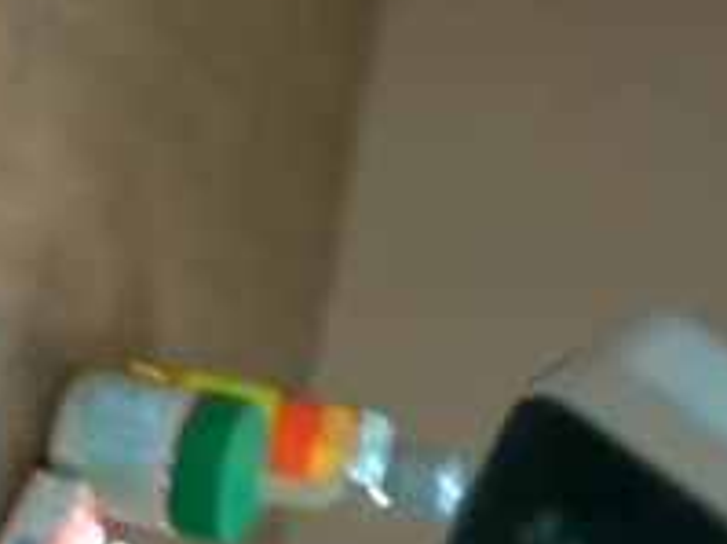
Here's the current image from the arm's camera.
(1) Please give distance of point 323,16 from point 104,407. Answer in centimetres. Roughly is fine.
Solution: 40cm
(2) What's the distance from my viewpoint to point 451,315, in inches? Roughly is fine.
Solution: It's 38in away.
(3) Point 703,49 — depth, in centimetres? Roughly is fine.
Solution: Looks like 97cm.
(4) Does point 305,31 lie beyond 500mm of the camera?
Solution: Yes
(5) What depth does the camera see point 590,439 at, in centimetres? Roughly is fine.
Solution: I'd estimate 14cm.
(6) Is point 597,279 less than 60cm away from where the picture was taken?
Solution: No
